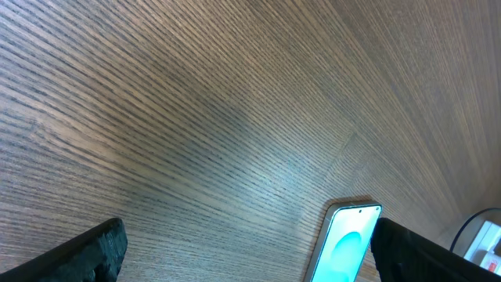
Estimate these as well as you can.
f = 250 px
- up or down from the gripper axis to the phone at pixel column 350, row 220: down
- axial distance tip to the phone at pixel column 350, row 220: 3.7 in
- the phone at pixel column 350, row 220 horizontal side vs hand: right
